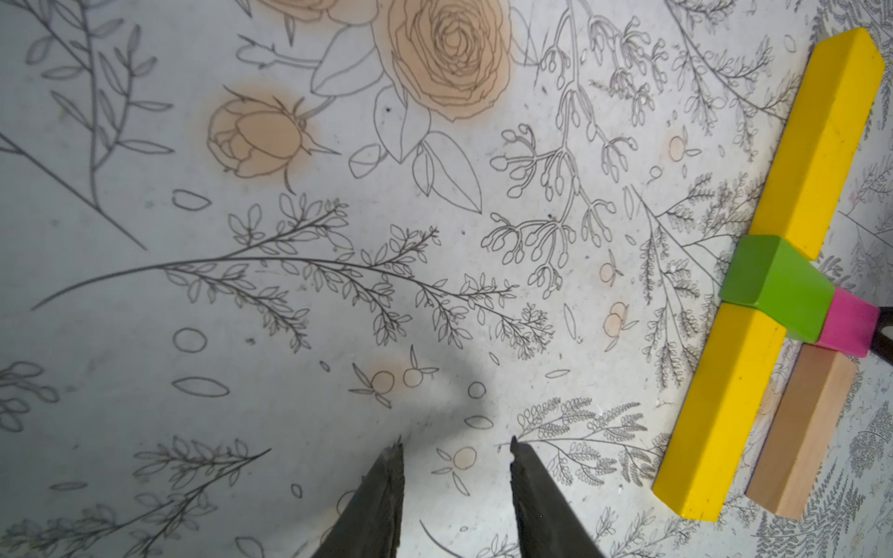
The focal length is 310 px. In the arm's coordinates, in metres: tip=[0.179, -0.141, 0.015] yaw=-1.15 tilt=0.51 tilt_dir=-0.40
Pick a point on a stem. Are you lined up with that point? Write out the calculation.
Stem: pixel (720, 410)
Where the gripper would land: (441, 442)
Offset right in the picture ≈ 0.122 m
Offset up in the picture ≈ -0.007 m (as if seen from straight overhead; perspective puts the point's pixel above the landing spot)
Picture right, in the arm's axes = (cos(yaw), sin(yaw)) = (cos(-1.15), sin(-1.15)) = (0.408, -0.913)
Picture up, in the arm's axes = (-sin(yaw), cos(yaw)) = (0.913, 0.408)
Move = offset right × picture right + offset up × picture up = 0.122 × (0.408, -0.913) + (-0.007) × (0.913, 0.408) = (0.043, -0.114) m
New position = tip + move = (0.179, -0.141) + (0.043, -0.114) = (0.222, -0.255) m
Length of the move = √(0.043² + (-0.114)²) = 0.122 m
Lined up (within 0.02 m)? 0.122 ≥ 0.02, so no
